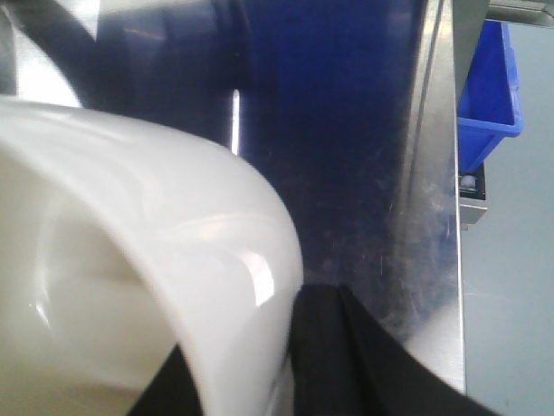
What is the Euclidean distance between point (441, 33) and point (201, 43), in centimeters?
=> It comes to 23.6 cm.
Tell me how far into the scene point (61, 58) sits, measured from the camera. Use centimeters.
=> Depth: 49.2 cm.
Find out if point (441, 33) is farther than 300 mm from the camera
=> yes
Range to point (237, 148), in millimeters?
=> The camera is 387 mm from point (237, 148).
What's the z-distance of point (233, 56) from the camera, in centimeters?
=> Somewhere near 44.7 cm.
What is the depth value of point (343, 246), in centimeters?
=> 32.4 cm from the camera.
